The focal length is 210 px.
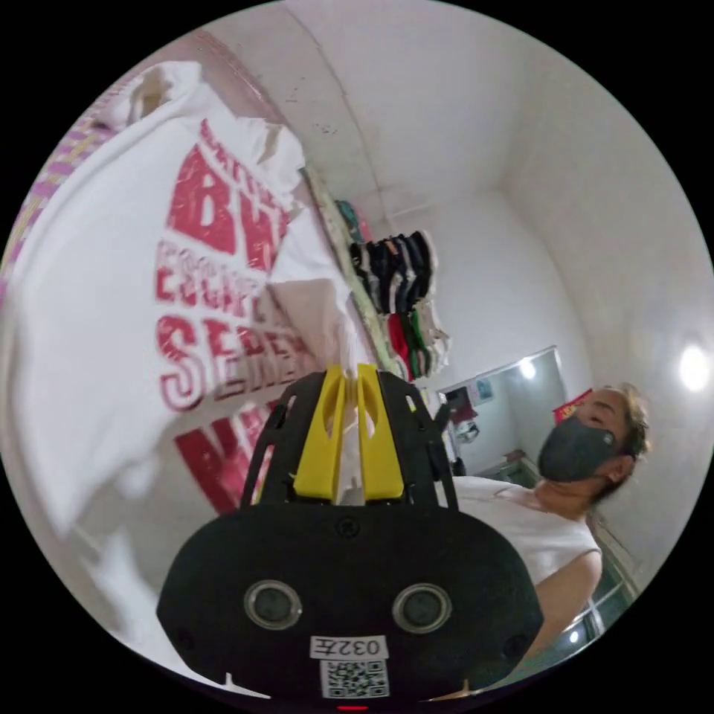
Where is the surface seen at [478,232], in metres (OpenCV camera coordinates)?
(1.364, -1.510, 1.884)

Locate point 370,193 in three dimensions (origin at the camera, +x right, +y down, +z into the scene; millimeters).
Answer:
(119, -1747, 1712)

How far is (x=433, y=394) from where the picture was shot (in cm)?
200.4

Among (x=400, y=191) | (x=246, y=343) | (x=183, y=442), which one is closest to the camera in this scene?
(x=183, y=442)

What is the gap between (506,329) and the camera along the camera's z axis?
6.080ft

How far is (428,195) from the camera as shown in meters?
1.853

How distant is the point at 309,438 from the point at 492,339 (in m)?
2.306

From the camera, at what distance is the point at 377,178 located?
155.4 cm

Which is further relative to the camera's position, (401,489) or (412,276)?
(412,276)

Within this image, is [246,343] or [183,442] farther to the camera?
[246,343]

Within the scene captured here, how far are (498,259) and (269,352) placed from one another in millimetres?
2580

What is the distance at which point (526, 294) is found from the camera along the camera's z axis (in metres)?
1.774

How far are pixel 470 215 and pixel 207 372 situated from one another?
2888 millimetres

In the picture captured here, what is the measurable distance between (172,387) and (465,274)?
2.425 m

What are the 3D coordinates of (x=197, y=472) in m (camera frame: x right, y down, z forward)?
(-0.091, 0.061, 0.088)

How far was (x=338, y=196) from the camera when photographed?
65.89 inches

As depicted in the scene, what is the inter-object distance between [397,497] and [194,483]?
0.108m

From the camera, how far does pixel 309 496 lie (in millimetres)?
60

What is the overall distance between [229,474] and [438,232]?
2.639 metres

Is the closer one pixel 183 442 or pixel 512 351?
pixel 183 442

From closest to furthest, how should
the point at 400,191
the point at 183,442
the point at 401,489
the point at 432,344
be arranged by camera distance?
the point at 401,489 → the point at 183,442 → the point at 432,344 → the point at 400,191

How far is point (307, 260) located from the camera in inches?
15.37

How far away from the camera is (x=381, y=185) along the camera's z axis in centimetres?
163.9
